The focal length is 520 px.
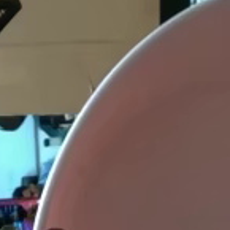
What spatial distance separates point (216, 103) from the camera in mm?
131

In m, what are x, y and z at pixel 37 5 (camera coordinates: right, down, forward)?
(-0.159, -0.224, 1.029)

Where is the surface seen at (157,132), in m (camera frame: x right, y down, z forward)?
(0.010, 0.004, 0.128)

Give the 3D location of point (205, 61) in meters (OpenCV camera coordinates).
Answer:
(0.020, -0.013, 0.124)

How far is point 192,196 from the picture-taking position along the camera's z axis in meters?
0.134

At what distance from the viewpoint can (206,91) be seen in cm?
12.9

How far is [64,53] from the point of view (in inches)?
42.20

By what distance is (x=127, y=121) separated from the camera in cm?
12.4

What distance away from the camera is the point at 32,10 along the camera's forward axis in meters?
1.029

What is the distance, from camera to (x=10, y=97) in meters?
1.076

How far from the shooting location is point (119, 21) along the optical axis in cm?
107.2

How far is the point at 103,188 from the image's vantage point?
12.6 cm
